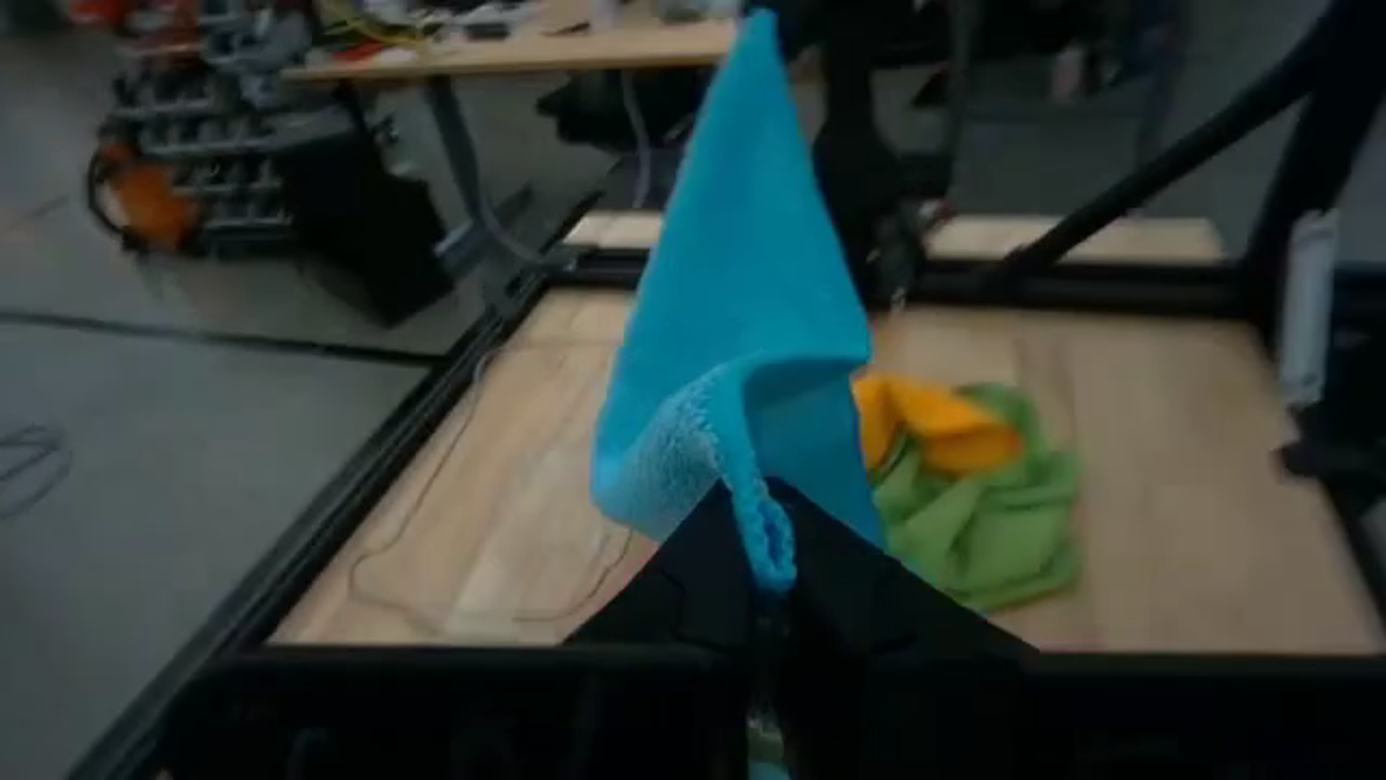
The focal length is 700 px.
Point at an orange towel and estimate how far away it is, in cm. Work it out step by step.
Location: (969, 443)
Endpoints: (933, 469), (939, 387)
Apparent size = √((939 - 933)² + (469 - 387)²) = 82 px
Physical size ≈ 6.0 cm
Depth = focal length · physical size / apparent size = 700 · 6.0 / 82 = 51.2 cm
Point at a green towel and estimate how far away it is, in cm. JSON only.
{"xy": [975, 527], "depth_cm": 47.7}
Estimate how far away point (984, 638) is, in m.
0.060
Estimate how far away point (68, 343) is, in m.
2.786
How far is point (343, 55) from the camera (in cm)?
241.9
